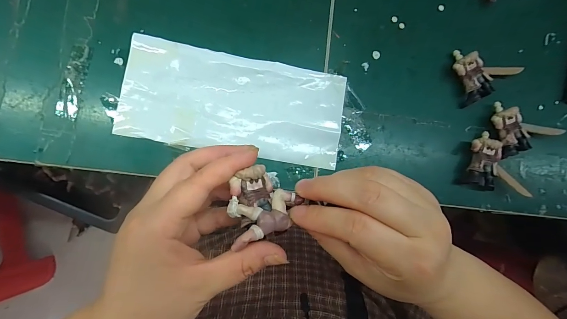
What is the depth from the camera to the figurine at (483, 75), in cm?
31.7
